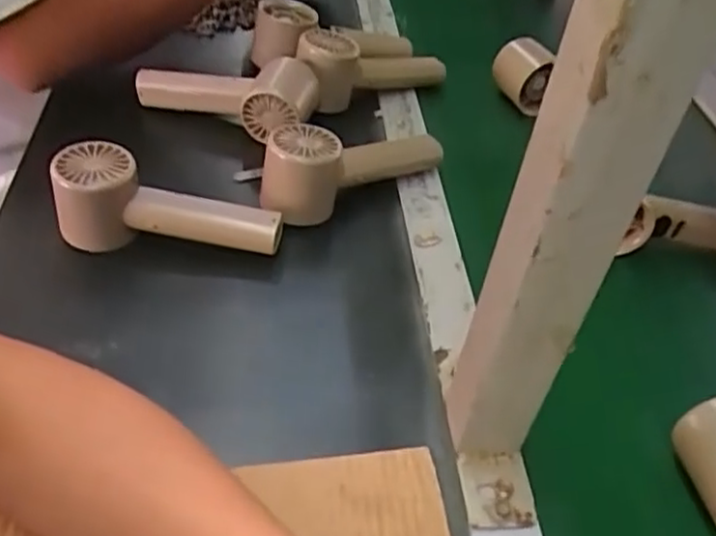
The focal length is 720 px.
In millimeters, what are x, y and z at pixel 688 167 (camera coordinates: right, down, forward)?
(282, -86, 611)

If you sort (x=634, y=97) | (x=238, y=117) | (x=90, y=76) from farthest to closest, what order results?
(x=90, y=76), (x=238, y=117), (x=634, y=97)

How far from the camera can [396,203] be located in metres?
0.57

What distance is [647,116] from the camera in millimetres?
250

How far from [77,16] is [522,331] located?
58.0 cm

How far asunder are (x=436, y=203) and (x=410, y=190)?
0.080 ft

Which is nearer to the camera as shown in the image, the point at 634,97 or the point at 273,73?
the point at 634,97

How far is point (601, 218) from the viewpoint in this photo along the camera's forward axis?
0.932 ft

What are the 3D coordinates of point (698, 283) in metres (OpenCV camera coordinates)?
(0.267, 0.012, 0.563)

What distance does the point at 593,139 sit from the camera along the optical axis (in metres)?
0.26

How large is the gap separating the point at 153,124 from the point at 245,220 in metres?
0.22

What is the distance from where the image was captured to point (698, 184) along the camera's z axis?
63.0cm

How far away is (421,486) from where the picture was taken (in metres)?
0.39

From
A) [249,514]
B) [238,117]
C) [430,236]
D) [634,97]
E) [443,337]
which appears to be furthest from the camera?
[238,117]

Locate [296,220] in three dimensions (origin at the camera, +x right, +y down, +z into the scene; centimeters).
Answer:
(-4.8, -3.6, 55.3)

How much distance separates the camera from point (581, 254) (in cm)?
29.4

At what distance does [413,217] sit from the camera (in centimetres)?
56.7

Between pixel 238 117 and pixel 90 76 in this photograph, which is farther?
pixel 90 76

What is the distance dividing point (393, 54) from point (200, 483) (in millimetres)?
522

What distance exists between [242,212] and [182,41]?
0.37m

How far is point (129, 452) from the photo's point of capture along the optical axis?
1.044ft

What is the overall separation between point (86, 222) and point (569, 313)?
335 millimetres

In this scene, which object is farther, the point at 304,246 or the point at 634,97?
the point at 304,246
